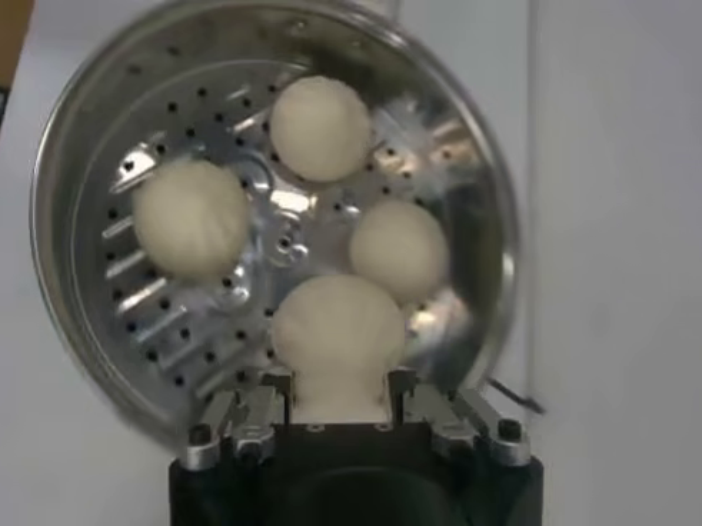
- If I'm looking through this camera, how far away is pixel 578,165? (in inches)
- 23.1 inches
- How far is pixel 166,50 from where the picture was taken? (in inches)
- 11.6 inches
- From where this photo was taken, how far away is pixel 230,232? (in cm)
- 29.4 centimeters
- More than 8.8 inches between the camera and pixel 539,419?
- yes
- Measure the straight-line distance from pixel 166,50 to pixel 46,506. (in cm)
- 37.9 centimeters
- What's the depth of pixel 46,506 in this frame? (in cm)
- 37.5 centimeters
